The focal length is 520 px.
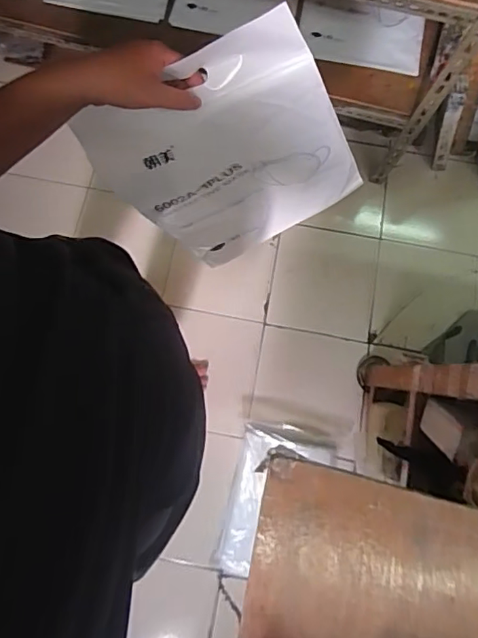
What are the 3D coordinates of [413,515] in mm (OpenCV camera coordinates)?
(208, 210, 686)

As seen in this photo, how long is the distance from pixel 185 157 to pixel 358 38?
0.835m

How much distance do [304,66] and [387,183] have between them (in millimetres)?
1212

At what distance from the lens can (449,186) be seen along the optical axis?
1.574 meters

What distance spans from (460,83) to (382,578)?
0.984 meters

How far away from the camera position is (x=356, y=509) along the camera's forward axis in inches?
27.21

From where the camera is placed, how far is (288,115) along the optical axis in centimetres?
57.6

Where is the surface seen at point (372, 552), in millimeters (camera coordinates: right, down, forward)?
(157, 249, 692)

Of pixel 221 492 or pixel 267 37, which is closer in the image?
pixel 267 37

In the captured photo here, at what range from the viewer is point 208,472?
149.3 centimetres

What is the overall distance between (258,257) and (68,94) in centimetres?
112.4

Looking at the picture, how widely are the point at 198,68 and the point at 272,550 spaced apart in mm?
555

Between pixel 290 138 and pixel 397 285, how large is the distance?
1054mm

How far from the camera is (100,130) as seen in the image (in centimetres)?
58.3

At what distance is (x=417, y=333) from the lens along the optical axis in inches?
60.35

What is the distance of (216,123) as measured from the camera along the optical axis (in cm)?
56.7

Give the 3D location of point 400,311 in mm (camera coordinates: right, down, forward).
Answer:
(479, -53, 1564)

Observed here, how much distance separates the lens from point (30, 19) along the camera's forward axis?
1214 mm

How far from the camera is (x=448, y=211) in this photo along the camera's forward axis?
5.191ft
